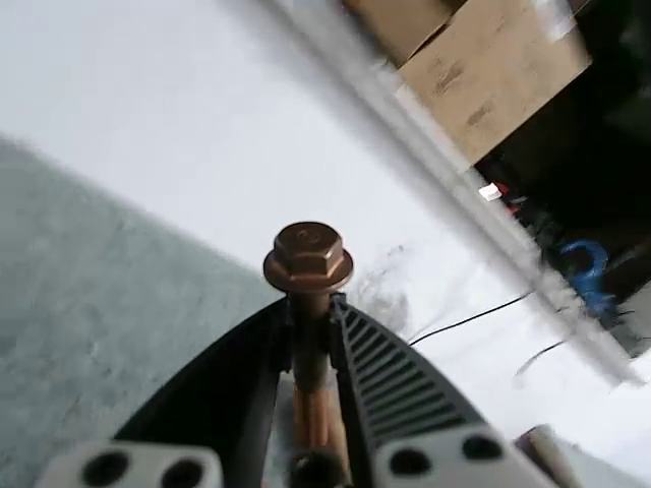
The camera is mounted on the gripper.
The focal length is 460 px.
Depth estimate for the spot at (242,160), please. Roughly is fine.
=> The depth is 47 centimetres.
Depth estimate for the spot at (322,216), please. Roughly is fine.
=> The depth is 55 centimetres.
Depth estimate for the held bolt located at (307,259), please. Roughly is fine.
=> The depth is 12 centimetres.
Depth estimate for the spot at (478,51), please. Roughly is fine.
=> The depth is 50 centimetres.
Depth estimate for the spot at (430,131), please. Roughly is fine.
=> The depth is 50 centimetres.
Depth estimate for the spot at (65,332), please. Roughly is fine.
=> The depth is 29 centimetres.
